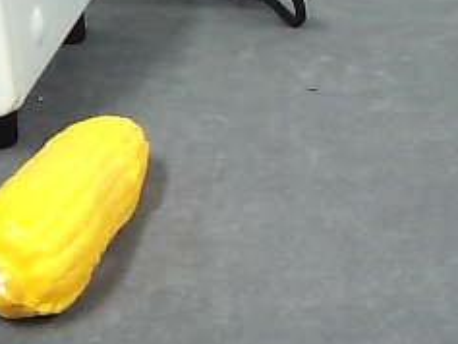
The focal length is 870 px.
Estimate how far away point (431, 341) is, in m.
0.331
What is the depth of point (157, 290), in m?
0.344
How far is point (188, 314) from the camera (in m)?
0.334
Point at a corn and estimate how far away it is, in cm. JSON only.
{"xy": [33, 240], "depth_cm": 30.3}
